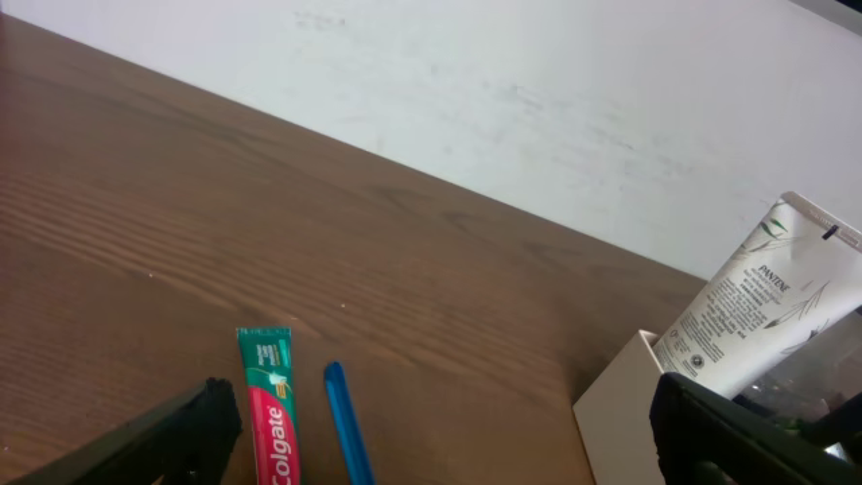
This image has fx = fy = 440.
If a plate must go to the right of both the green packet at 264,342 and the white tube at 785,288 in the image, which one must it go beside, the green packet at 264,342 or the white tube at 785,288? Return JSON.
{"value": "the white tube"}
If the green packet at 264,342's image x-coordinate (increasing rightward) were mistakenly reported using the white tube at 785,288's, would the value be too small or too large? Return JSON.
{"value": "too large"}
